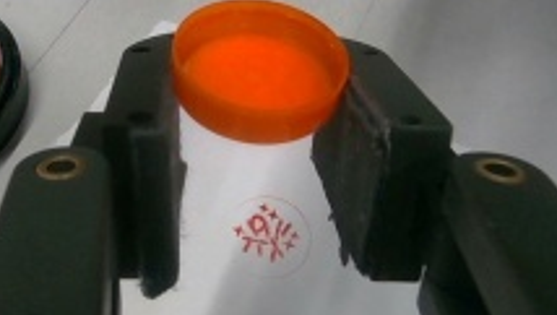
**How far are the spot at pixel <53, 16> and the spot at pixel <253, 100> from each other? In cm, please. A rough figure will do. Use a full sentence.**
distance from the spot at pixel <53, 16> to the spot at pixel <253, 100> is roughly 14 centimeters

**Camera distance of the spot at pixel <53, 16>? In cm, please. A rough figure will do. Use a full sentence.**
From where the picture was taken, the spot at pixel <53, 16> is about 19 centimeters away.

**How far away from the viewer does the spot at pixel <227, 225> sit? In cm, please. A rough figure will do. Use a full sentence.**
The spot at pixel <227, 225> sits 16 centimeters from the camera.

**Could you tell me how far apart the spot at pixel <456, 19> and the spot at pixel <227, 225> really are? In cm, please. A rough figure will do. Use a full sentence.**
Taking depth into account, the spot at pixel <456, 19> and the spot at pixel <227, 225> are 11 centimeters apart.

